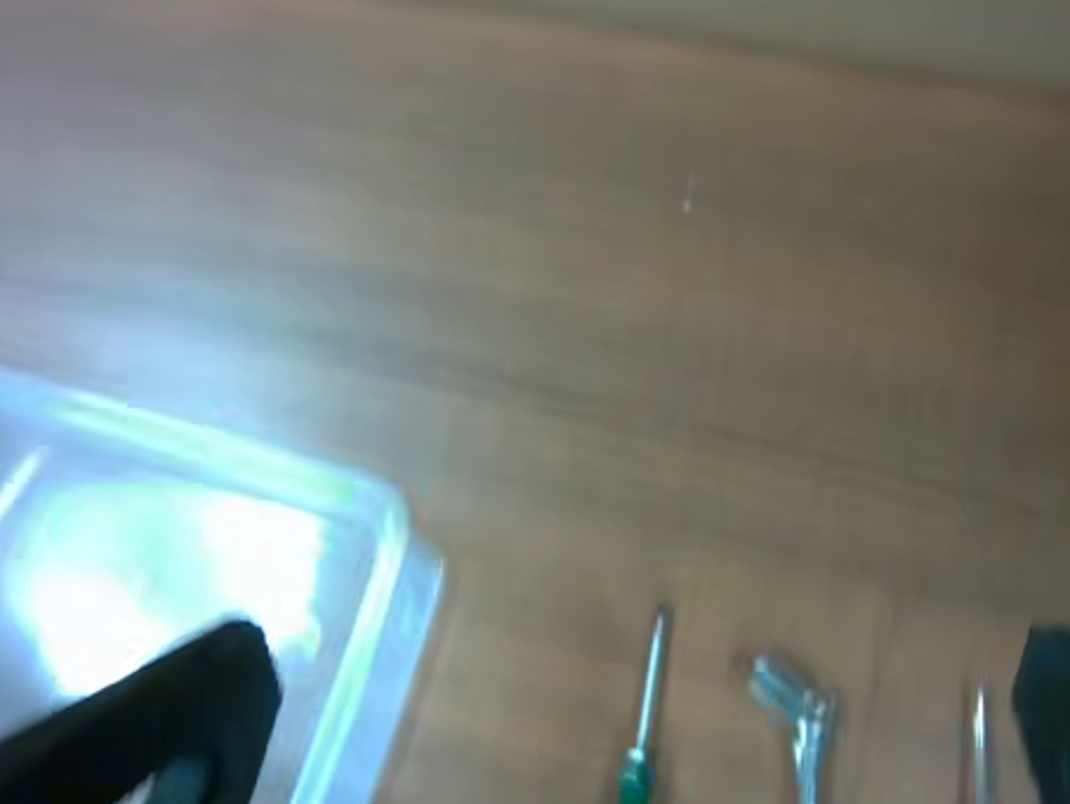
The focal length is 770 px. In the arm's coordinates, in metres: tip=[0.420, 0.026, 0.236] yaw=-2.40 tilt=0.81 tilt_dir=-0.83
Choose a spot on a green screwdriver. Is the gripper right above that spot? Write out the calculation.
Green screwdriver: at (642, 760)
Where the gripper would land: (648, 677)
Error right in the image: about -0.002 m
Error up in the image: about -0.032 m
Image right, in the arm's axes = (cos(yaw), sin(yaw)) = (cos(-2.40), sin(-2.40)) = (-0.737, -0.675)
Image up, in the arm's axes = (-sin(yaw), cos(yaw)) = (0.675, -0.737)
Move = error right * image right + error up * image up = -0.002 * (-0.737, -0.675) + (-0.032) * (0.675, -0.737) = (-0.020, 0.025) m
New position = tip + move = (0.420, 0.026) + (-0.020, 0.025) = (0.400, 0.051) m
Length of the move = sqrt((-0.020)^2 + 0.025^2) = 0.032 m
Lined up (within 0.02 m)? 0.032 >= 0.02, so no
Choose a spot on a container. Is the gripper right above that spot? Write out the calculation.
Container: at (107, 524)
Where the gripper would land: (648, 677)
Error right in the image: about -0.254 m
Error up in the image: about 0.062 m
Image right, in the arm's axes = (cos(yaw), sin(yaw)) = (cos(-2.40), sin(-2.40)) = (-0.737, -0.675)
Image up, in the arm's axes = (-sin(yaw), cos(yaw)) = (0.675, -0.737)
Move = error right * image right + error up * image up = -0.254 * (-0.737, -0.675) + 0.062 * (0.675, -0.737) = (0.229, 0.126) m
New position = tip + move = (0.420, 0.026) + (0.229, 0.126) = (0.649, 0.152) m
Length of the move = sqrt(0.229^2 + 0.126^2) = 0.261 m
Lined up (within 0.02 m)? 0.261 >= 0.02, so no
